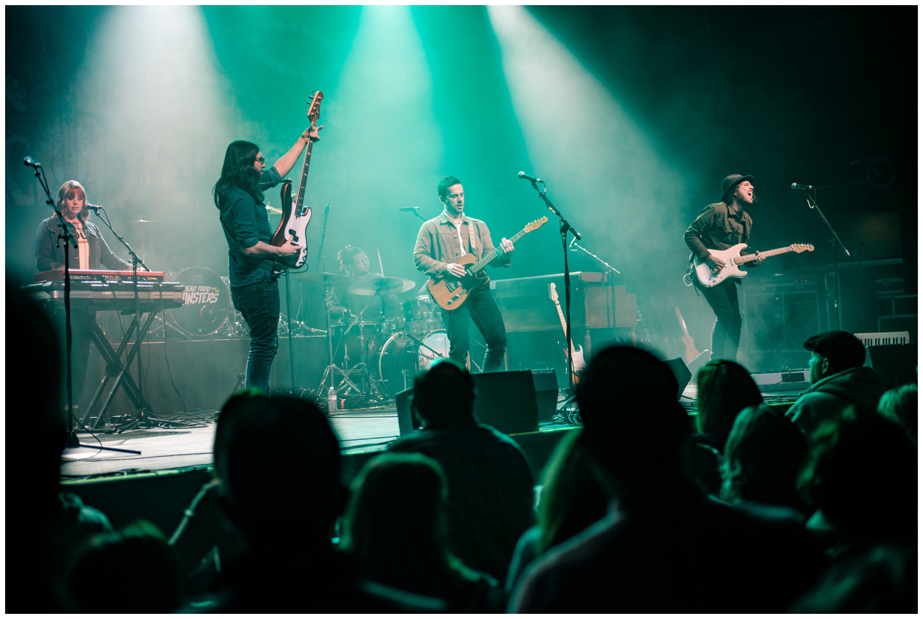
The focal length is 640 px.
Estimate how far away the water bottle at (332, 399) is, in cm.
727.1
